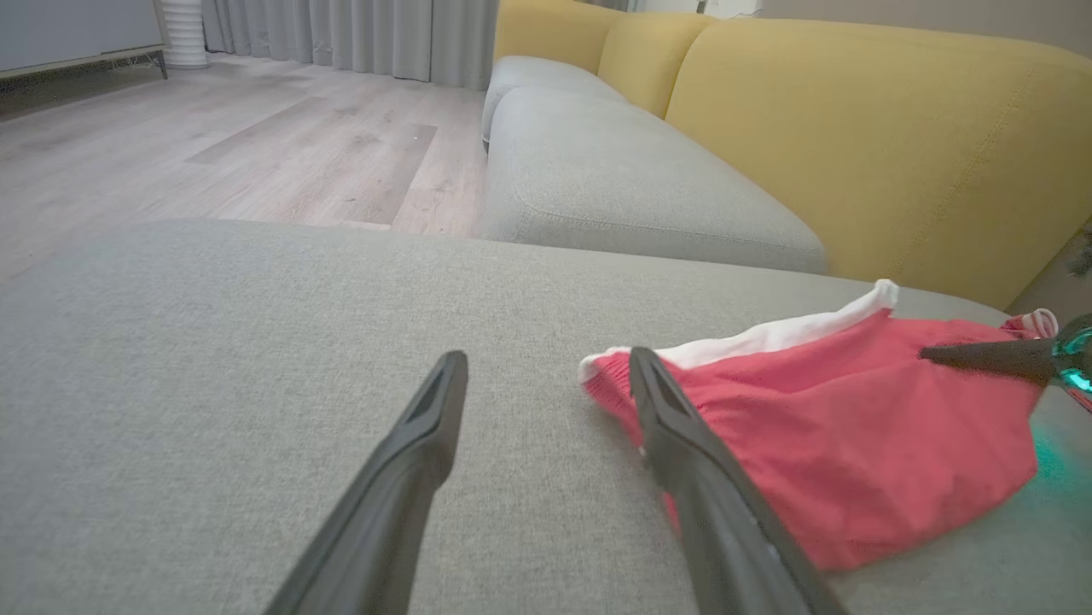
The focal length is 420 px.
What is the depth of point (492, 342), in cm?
26.7
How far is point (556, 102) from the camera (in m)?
1.19
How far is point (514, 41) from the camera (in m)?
2.54
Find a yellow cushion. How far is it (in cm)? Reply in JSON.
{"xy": [650, 37], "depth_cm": 169.4}
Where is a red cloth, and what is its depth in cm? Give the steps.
Location: (877, 438)
Endpoints: (843, 331), (898, 552)
Span in pixels = √((898 − 843)² + (552 − 331)²) = 228 px
Actual span ≈ 12.3 cm
Depth = focal length × actual span ÷ span in pixels = 420 × 12.3 ÷ 228 = 22.7 cm
